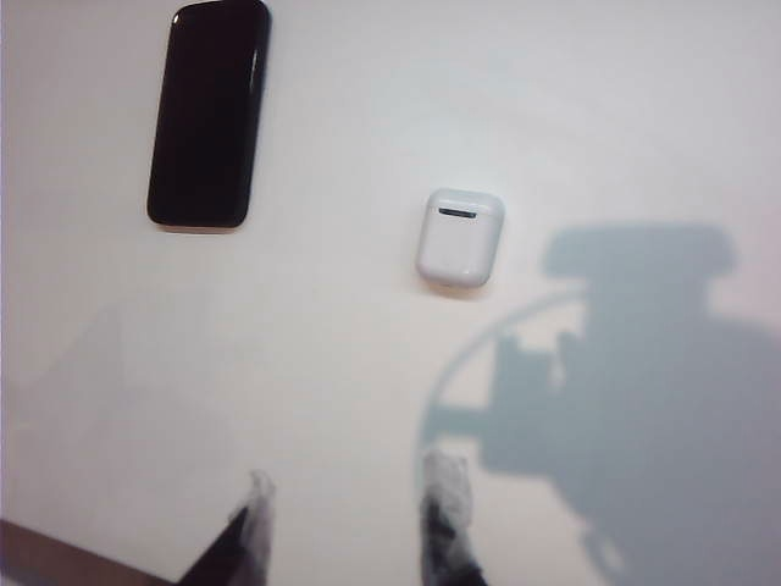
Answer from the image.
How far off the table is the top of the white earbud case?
2.1 centimetres
